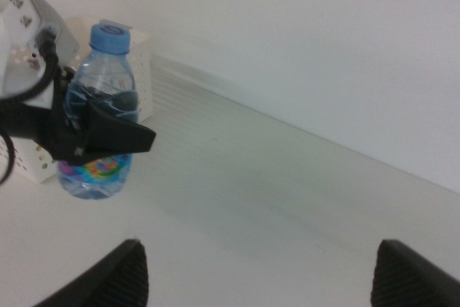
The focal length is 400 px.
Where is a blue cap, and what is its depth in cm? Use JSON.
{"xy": [109, 35], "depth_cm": 32.7}
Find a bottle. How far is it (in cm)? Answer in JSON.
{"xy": [103, 83], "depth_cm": 33.2}
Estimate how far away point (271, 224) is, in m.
0.54
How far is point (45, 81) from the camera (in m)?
0.31
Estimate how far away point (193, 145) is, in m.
0.69
